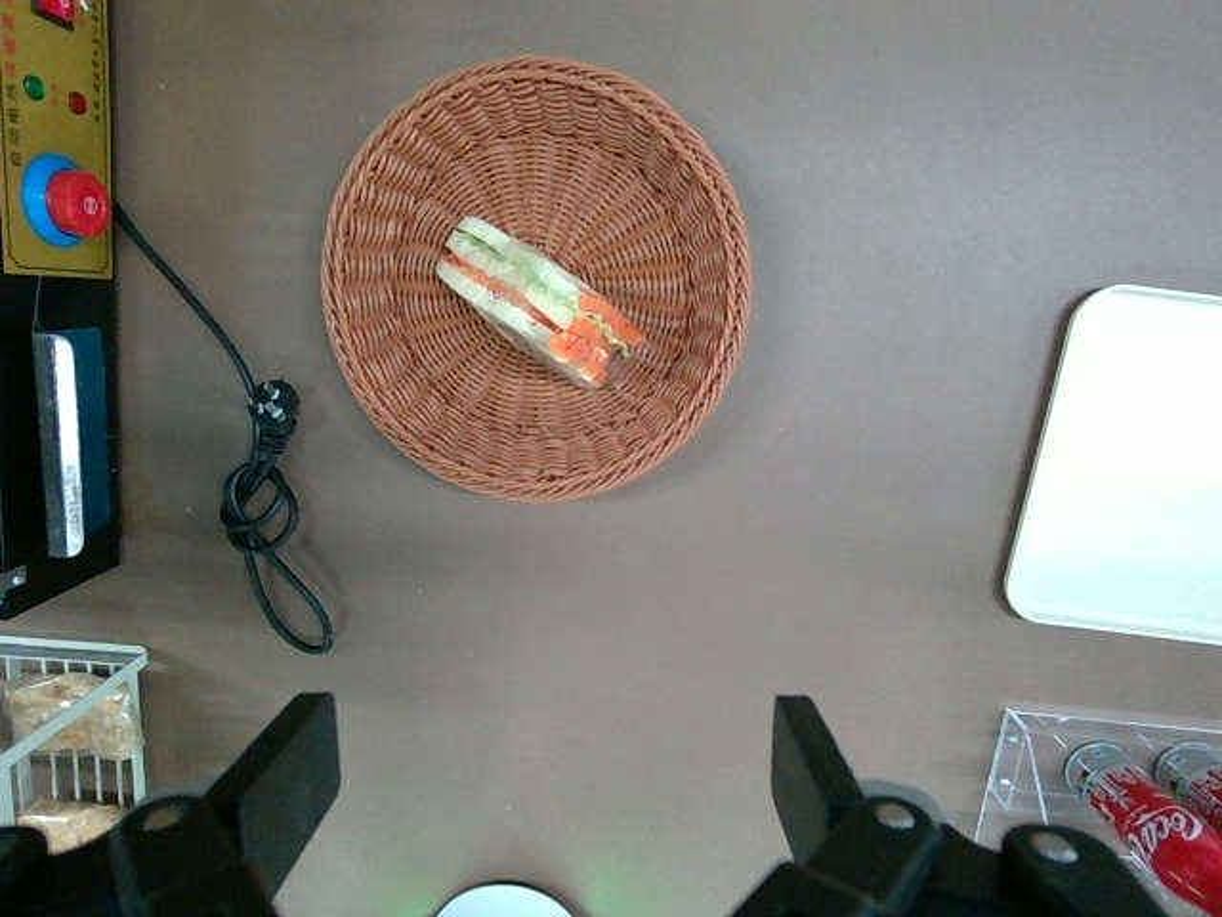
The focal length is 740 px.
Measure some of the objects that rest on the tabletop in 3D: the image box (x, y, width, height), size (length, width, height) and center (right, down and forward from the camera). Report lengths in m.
1. black power cable: [115, 204, 219, 451]; [0.359, 0.091, 0.031]; [-0.278, -0.023, 0.571] m

